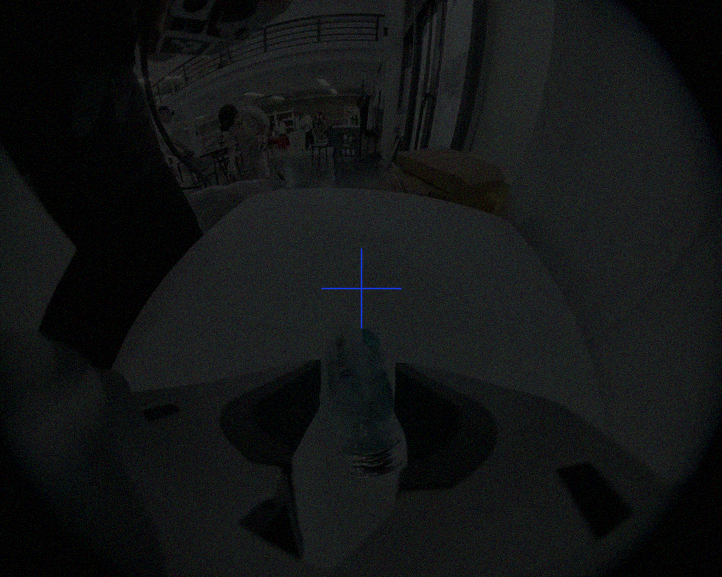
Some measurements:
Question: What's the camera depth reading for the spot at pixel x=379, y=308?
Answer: 15.1 centimetres

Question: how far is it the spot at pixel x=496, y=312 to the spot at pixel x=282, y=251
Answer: 25.7 centimetres

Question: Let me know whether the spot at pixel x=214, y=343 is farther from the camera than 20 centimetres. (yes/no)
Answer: no

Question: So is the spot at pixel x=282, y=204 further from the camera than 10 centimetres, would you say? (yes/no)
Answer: yes

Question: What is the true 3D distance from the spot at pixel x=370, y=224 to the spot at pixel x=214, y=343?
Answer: 23.7 centimetres

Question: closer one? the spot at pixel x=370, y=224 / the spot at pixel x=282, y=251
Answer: the spot at pixel x=282, y=251

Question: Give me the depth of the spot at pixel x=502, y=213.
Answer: 35.6 centimetres

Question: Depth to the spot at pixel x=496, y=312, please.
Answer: 15.2 centimetres

